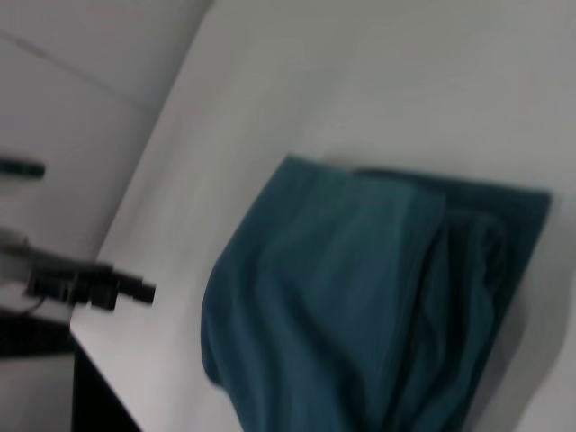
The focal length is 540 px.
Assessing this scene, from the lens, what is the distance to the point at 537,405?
286 millimetres

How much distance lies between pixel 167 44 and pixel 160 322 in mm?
539

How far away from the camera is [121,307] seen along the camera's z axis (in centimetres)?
75.4

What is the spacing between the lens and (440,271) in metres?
0.316

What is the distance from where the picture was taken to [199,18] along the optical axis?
989 mm

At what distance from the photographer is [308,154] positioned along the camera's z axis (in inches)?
21.40

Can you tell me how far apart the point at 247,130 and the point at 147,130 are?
0.375 meters

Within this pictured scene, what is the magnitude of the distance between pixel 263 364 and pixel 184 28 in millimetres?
766

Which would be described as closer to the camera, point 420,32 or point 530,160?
point 530,160

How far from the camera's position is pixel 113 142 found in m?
0.945

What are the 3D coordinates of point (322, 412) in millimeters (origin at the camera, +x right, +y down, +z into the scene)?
(17, 112, 317)

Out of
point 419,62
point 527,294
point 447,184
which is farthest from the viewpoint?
point 419,62

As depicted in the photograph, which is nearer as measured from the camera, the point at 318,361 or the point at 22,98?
the point at 318,361

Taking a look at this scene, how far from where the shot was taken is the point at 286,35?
679 millimetres

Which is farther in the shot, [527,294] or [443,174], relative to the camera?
[443,174]

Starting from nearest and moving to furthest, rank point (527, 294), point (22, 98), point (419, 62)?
point (527, 294) → point (419, 62) → point (22, 98)

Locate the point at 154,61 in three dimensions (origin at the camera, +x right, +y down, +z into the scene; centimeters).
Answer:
(-24.2, -27.4, 95.9)

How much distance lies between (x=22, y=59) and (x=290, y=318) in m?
0.694

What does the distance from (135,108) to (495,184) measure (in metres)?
0.744

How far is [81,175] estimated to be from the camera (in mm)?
920

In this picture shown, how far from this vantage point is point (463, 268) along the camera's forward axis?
1.052 feet

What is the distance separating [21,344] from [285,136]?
1732 mm

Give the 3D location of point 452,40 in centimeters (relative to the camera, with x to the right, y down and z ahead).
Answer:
(12.8, -14.4, 44.4)
